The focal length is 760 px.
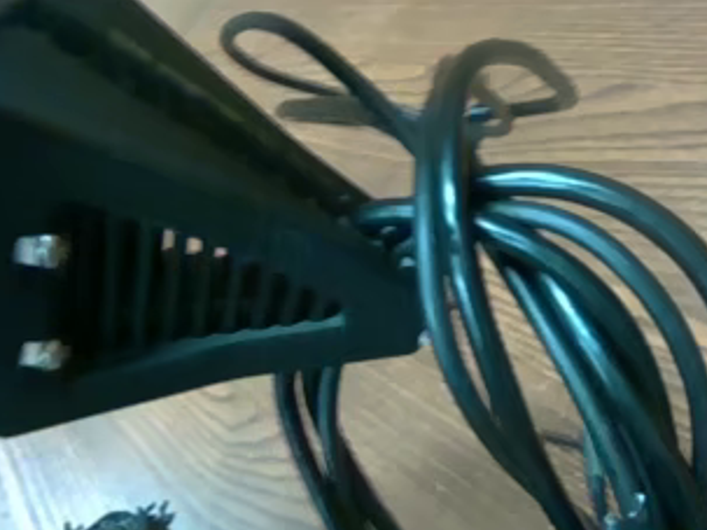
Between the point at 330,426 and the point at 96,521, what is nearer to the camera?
the point at 330,426

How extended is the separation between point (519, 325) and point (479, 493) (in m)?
0.09

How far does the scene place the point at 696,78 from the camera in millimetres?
406

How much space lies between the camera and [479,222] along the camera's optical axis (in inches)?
4.49

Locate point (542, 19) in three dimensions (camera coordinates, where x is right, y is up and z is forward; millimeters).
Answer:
(129, 167, 512)

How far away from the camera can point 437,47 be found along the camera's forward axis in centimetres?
57.9

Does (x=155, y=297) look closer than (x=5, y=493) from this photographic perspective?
Yes

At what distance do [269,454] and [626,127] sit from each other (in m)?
0.30

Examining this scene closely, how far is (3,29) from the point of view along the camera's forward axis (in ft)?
0.36

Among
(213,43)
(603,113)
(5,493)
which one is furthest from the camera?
(213,43)

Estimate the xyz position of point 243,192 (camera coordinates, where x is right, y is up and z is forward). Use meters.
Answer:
(-0.016, 0.011, 0.113)

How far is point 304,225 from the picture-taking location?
0.387 ft

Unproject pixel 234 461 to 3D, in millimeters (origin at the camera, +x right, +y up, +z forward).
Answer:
(-80, -134, 519)

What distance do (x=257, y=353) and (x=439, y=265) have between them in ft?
0.13

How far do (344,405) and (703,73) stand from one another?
283mm

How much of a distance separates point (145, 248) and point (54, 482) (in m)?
0.62

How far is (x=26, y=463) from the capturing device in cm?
71.6

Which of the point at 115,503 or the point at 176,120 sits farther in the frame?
the point at 115,503

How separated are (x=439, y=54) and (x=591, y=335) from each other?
0.49m

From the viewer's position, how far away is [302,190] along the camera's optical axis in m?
0.13

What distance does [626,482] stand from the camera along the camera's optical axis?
4.25 inches

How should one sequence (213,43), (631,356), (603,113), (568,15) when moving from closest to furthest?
(631,356) < (603,113) < (568,15) < (213,43)

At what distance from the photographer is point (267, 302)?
0.425ft
